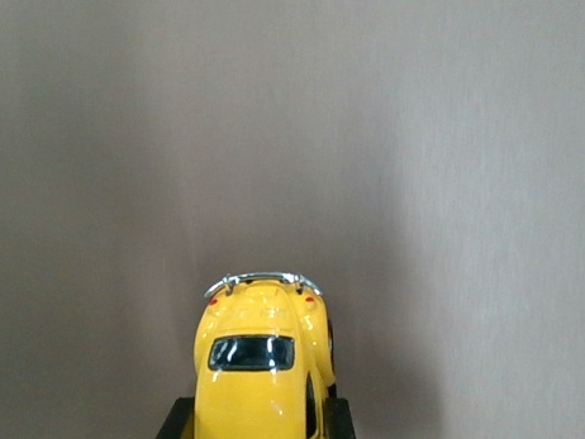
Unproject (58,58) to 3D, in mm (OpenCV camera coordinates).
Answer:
(-91, -62, 192)

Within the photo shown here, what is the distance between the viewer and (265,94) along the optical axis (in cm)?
17.8

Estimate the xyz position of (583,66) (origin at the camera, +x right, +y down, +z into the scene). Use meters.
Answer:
(0.096, -0.050, 0.163)

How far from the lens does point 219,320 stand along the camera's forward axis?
14.4 centimetres

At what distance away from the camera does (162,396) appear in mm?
177

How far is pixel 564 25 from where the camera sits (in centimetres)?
16.4

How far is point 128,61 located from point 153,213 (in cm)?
5.9

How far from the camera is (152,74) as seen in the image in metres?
0.185

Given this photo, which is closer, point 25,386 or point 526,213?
point 526,213

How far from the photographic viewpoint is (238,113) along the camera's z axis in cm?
17.9

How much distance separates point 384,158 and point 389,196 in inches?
0.52

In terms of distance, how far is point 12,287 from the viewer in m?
0.189

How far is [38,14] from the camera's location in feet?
0.637

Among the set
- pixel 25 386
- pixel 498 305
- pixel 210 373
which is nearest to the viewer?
pixel 210 373

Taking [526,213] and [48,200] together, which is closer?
[526,213]

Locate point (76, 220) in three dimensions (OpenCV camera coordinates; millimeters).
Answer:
(-82, 1, 186)

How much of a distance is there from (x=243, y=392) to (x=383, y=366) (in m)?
0.055

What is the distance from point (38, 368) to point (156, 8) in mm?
145

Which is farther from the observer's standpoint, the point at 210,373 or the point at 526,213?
the point at 526,213

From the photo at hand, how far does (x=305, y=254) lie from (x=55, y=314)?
99 mm

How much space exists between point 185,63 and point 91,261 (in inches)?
3.22

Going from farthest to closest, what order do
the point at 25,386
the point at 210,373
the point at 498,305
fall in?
the point at 25,386, the point at 498,305, the point at 210,373

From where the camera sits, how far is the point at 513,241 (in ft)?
0.535
